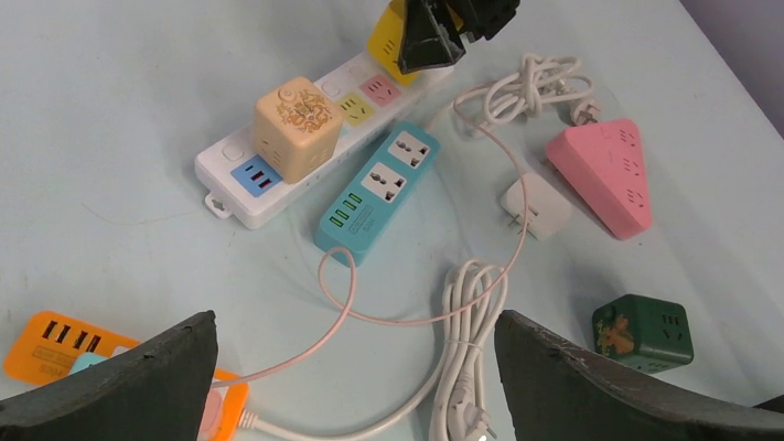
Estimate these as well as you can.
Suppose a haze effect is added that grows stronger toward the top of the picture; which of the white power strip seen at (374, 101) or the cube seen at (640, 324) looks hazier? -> the white power strip
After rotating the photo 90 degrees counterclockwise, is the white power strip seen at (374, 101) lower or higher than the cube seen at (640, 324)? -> lower
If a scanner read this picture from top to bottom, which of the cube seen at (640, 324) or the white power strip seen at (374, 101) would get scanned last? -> the cube
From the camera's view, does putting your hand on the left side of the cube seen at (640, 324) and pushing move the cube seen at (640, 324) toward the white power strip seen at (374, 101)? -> no
